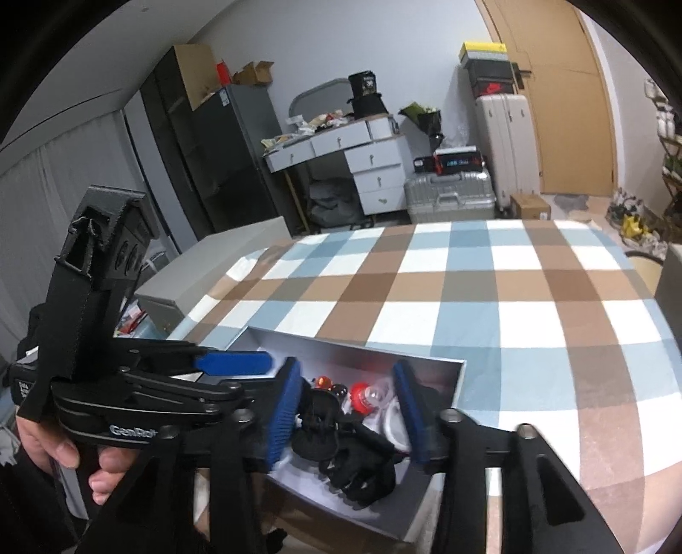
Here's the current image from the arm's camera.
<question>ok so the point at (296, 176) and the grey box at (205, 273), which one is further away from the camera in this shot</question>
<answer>The point at (296, 176)</answer>
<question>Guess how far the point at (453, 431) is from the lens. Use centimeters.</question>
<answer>About 6.7 cm</answer>
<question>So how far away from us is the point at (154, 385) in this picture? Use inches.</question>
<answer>About 3.7 in</answer>
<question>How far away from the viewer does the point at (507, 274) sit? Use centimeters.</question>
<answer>About 27.1 cm</answer>
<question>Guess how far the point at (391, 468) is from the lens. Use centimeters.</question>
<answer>About 12.7 cm</answer>
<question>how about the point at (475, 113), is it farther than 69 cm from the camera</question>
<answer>Yes</answer>
